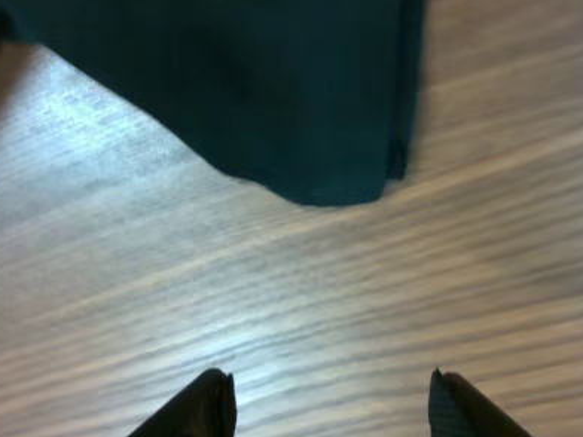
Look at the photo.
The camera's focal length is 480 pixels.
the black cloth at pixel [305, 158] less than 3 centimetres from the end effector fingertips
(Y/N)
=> N.
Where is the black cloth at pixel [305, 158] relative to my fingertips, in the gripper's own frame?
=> Left by 0.8 centimetres, up by 2.6 centimetres, forward by 7.0 centimetres.
